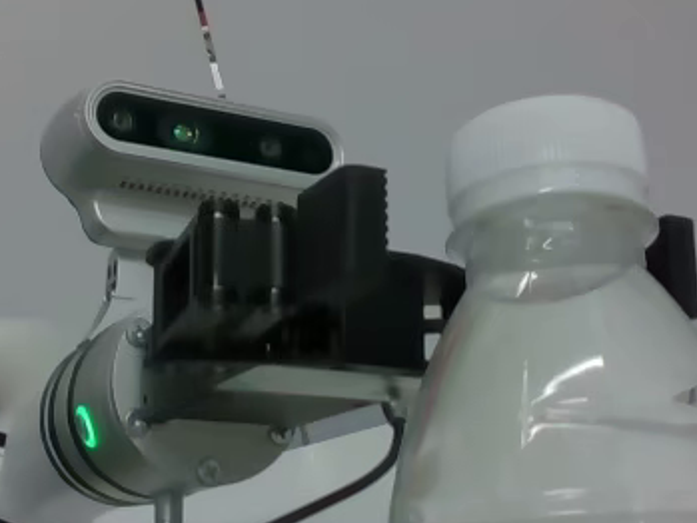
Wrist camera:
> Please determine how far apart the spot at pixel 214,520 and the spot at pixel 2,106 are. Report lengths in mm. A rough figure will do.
281mm
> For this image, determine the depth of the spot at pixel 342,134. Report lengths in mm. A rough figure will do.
773mm
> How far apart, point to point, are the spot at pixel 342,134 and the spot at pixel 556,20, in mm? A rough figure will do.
151mm
